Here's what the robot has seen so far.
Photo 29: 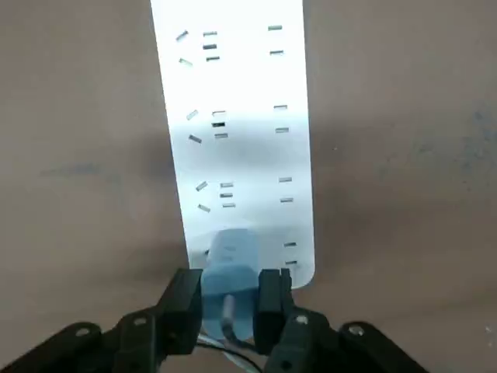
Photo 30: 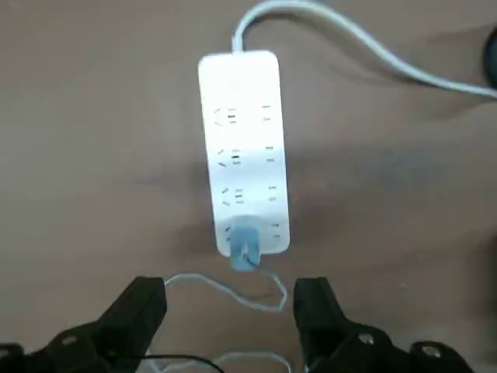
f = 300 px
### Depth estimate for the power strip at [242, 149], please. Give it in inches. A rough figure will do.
~12 inches

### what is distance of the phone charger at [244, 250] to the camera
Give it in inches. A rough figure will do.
~11 inches

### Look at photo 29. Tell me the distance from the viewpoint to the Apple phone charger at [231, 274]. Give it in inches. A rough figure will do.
~5 inches

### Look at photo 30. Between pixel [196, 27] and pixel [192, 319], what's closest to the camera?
pixel [196, 27]

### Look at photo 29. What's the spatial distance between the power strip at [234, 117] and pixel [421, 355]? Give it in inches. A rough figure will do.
~9 inches

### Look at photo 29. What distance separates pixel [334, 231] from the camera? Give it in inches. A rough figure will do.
~8 inches

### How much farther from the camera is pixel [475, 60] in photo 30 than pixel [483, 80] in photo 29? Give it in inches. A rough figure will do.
5 inches

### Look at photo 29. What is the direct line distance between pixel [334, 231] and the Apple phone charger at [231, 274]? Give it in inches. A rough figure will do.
~4 inches

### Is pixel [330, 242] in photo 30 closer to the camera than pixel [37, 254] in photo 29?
no

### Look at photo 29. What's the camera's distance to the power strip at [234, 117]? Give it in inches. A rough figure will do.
~7 inches

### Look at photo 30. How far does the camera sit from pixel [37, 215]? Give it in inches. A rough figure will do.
~14 inches

